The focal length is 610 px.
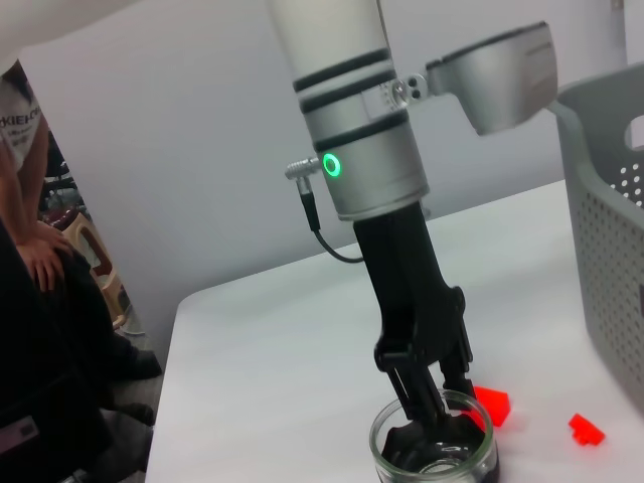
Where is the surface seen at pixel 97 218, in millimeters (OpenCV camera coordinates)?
(-279, -31, 741)

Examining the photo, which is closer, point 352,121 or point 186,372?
point 352,121

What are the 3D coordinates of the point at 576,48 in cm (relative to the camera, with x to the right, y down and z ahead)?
(29.1, -23.0, 72.2)

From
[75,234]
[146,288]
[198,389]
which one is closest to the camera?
[198,389]

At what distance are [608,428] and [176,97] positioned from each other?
0.547 metres

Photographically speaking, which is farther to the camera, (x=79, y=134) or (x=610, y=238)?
(x=79, y=134)

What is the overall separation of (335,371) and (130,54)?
418 mm

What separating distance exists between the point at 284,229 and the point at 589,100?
1.401 feet

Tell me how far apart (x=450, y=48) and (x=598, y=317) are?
1.323 feet

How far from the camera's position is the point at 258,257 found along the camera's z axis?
0.783 meters

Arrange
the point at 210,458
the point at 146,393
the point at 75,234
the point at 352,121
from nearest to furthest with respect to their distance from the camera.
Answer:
the point at 352,121
the point at 210,458
the point at 146,393
the point at 75,234

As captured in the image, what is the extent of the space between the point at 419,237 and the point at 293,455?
0.206 m

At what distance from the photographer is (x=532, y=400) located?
43.9cm

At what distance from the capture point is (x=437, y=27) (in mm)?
709

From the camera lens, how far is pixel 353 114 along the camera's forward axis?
0.326 meters

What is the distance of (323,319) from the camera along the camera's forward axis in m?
0.618

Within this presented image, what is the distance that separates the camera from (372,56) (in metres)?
0.322

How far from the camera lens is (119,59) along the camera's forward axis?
2.228 feet

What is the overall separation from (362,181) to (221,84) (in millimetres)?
419

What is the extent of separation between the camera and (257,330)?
2.078ft

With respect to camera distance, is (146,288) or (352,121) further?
(146,288)

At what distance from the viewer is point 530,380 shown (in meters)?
0.458

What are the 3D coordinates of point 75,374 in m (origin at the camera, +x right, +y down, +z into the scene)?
(-0.267, 0.138, 0.650)
